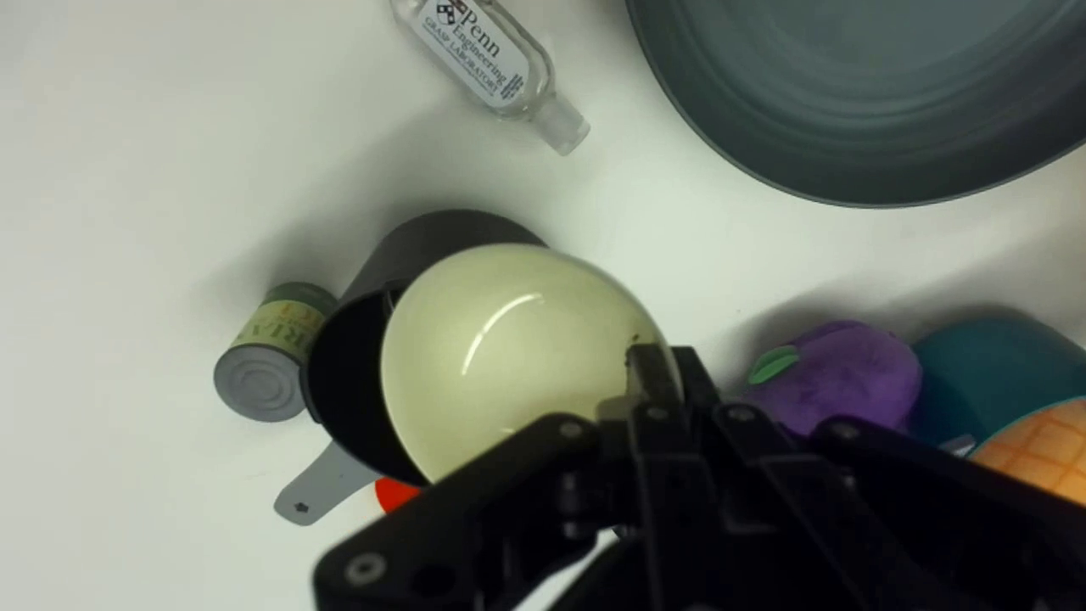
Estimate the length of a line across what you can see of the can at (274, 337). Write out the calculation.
Physical size: about 7.1 cm
Edge pixels: (251, 417), (291, 282)
Apparent size = sqrt((291 - 251)^2 + (417 - 282)^2) = 141 px
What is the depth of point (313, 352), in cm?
24.9
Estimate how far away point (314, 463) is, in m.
0.30
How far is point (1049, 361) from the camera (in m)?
0.30
